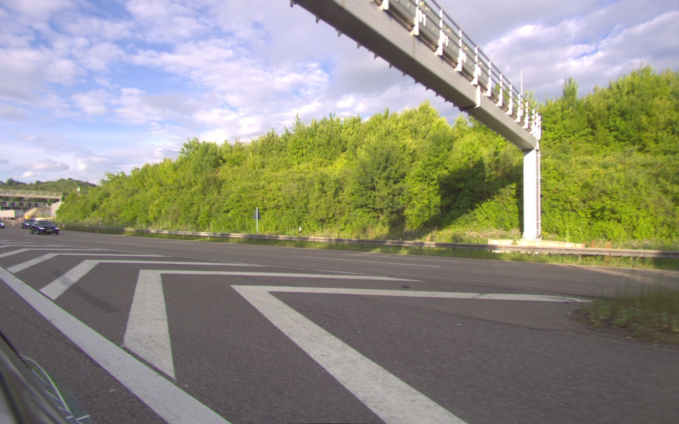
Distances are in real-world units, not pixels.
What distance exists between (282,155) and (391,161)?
2154 cm

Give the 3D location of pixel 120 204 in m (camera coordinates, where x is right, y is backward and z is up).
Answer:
(-37.32, -61.64, 1.10)

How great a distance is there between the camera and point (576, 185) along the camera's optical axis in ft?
75.0

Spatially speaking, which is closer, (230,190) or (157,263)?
(157,263)

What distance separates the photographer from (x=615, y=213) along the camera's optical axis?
2045cm

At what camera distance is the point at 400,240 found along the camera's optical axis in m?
26.1

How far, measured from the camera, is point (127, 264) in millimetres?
11620

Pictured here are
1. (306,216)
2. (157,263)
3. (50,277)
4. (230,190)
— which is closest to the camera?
(50,277)

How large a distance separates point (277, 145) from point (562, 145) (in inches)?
1517

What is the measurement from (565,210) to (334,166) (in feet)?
82.3

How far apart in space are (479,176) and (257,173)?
2460cm

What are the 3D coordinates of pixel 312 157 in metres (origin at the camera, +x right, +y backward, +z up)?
(-2.78, -44.06, 6.43)

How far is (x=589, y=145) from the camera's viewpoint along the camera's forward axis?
29708 millimetres

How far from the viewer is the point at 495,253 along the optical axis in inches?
739

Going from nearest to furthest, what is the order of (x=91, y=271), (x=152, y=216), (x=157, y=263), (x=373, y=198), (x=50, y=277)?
(x=50, y=277) < (x=91, y=271) < (x=157, y=263) < (x=373, y=198) < (x=152, y=216)

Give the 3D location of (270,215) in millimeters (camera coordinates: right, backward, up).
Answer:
(-6126, -34060, -441)

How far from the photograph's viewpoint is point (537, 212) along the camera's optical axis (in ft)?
67.6

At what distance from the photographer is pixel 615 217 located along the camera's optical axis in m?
20.6

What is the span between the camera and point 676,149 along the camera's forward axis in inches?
878

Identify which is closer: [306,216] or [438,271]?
[438,271]

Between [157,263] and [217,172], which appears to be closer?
[157,263]

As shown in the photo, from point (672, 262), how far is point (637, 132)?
58.4ft

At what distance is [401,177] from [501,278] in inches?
833
